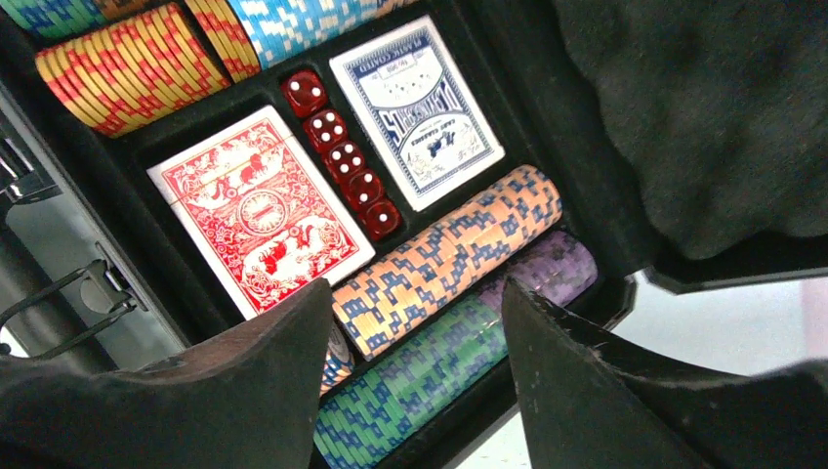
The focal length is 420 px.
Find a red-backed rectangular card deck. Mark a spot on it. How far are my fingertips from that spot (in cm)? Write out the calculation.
Where the fingertips would meet: pixel (415, 284), depth ≈ 14.9 cm
Red-backed rectangular card deck: pixel (260, 210), depth ≈ 19.9 cm
Forward = object depth - fingertip depth = 19.9 - 14.9 = 5.0 cm
Right of the fingertips ≈ -7.4 cm
Down from the fingertips ≈ -2.9 cm
Total distance = sqrt(forward^2 + right^2 + down^2) = sqrt(5.0^2 + (-7.4)^2 + (-2.9)^2) = 9.4 cm
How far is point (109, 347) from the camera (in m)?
0.189
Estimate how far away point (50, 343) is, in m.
0.177
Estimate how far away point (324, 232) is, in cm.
20.2
